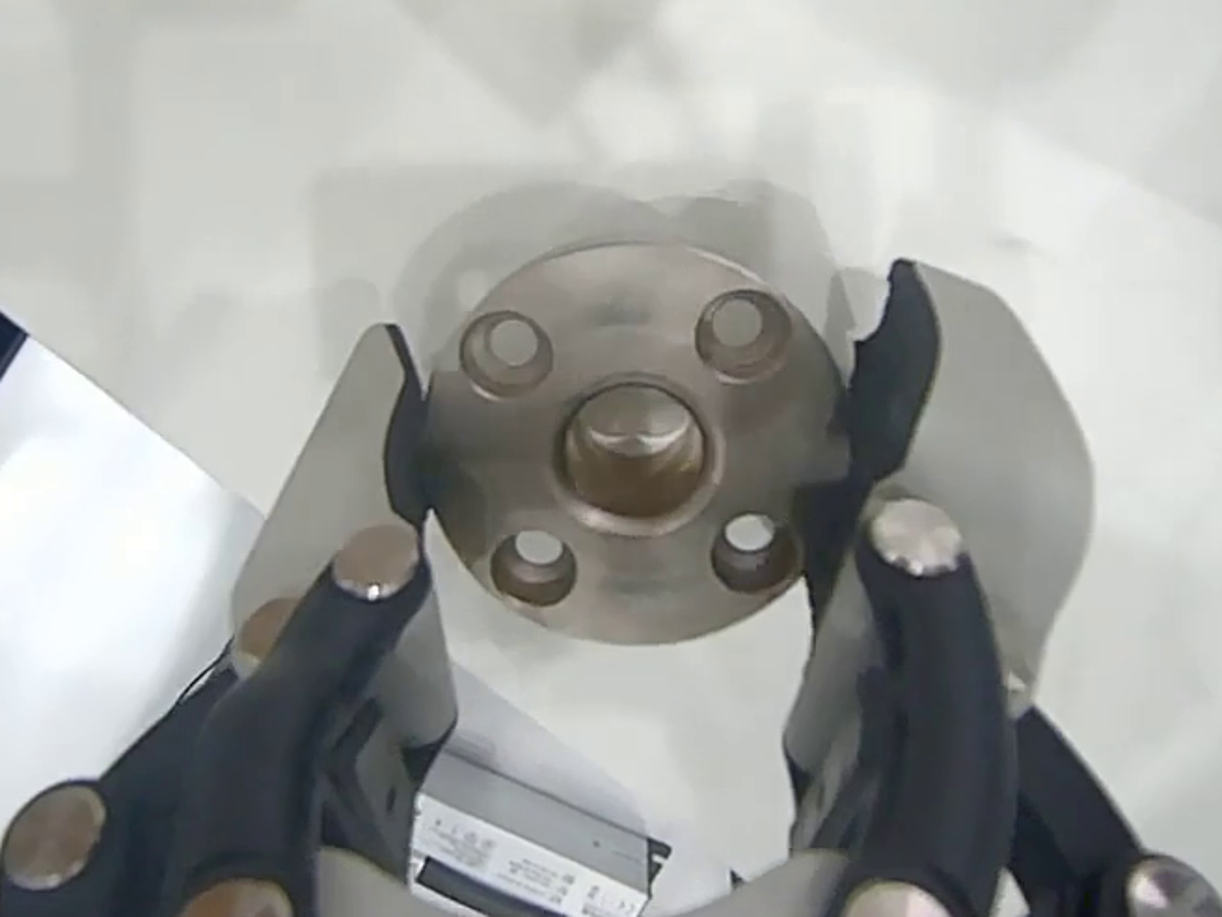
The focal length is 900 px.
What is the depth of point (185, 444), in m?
0.144
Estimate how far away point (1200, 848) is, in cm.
15.1
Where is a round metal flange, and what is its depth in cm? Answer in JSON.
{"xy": [632, 453], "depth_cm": 11.3}
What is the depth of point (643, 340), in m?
0.111
